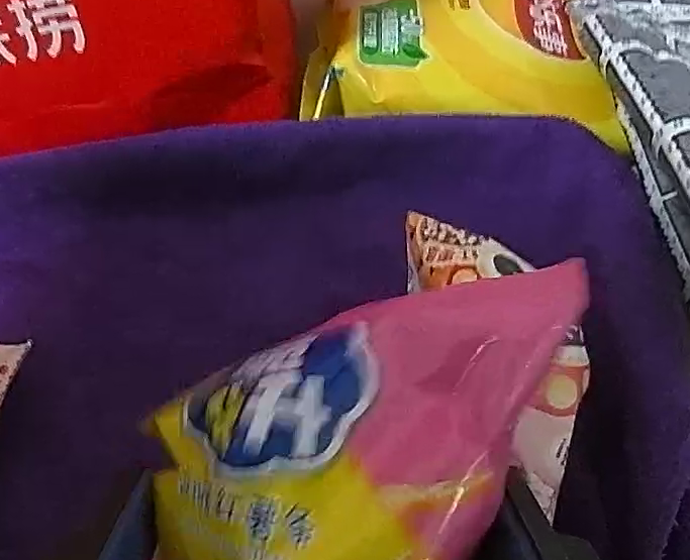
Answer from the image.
Find the depth of the glossy pink-and-yellow chip bag at (x=359, y=498). In cm, please.
Answer:
8.6cm.
Find the depth of point (x=597, y=464). In cm, please.
Answer:
15.4cm.
Find the depth of point (x=140, y=205). In cm, please.
Answer:
23.8cm.
Find the depth of point (x=464, y=258). In cm, please.
Answer:
16.0cm.
Find the depth of point (x=296, y=320). In cm, please.
Answer:
20.7cm.
Find the depth of point (x=312, y=494). In cm, please.
Answer:
8.7cm.
Please compute the straight-line distance between the glossy pink-and-yellow chip bag at (x=359, y=498) and point (x=395, y=189). In cm, please.
Answer:
15.8cm.
If you measured straight from point (x=312, y=494) to point (x=140, y=205) with a ruler, what would you get in cm?
Answer:
18.0cm.
